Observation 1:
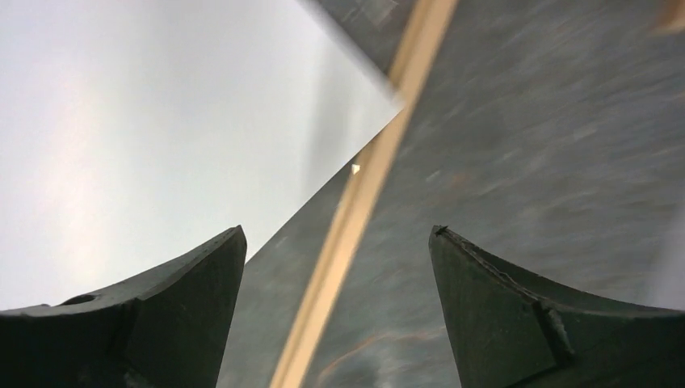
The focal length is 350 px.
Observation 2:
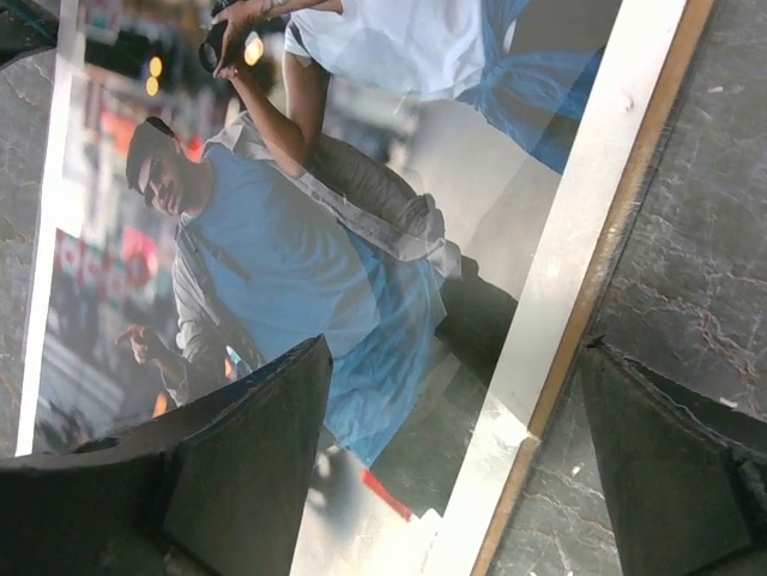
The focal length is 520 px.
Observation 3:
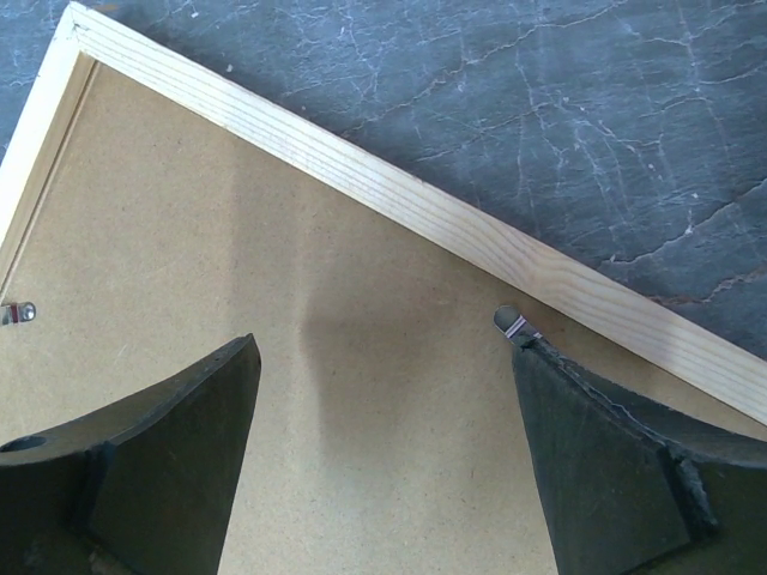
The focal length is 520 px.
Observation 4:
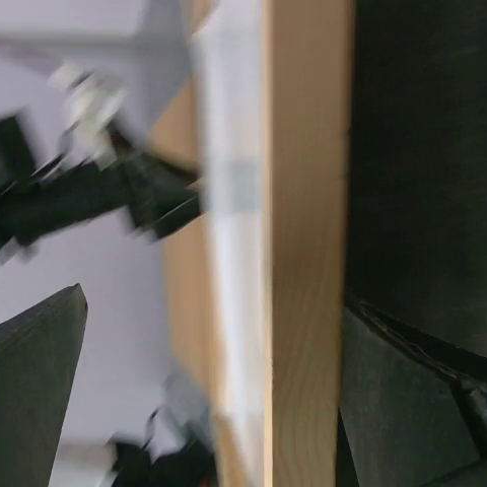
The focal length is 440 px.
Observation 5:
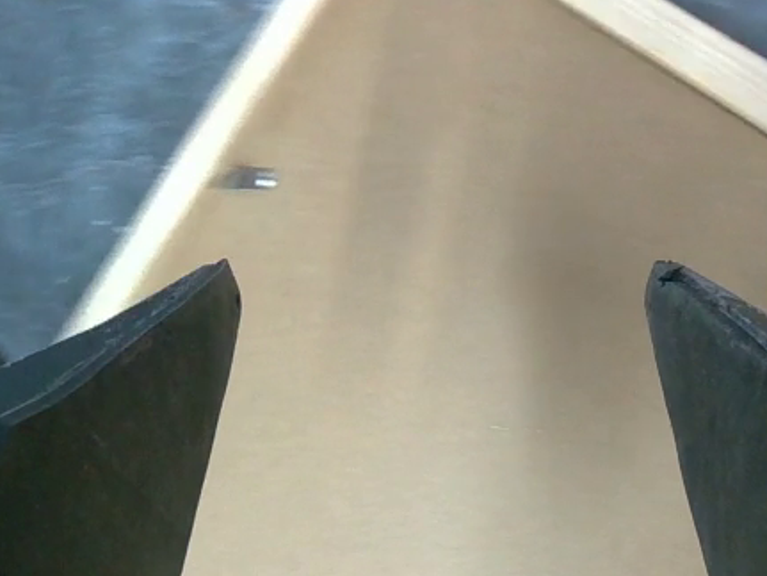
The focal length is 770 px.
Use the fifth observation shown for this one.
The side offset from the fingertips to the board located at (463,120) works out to 0.6 cm right.
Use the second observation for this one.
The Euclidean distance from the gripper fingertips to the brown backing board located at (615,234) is 5.6 cm.
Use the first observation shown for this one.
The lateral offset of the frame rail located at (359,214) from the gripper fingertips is 1.7 cm right.
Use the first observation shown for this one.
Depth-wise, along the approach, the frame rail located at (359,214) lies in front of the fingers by 8.5 cm.
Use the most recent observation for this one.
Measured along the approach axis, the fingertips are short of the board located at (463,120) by 8.9 cm.
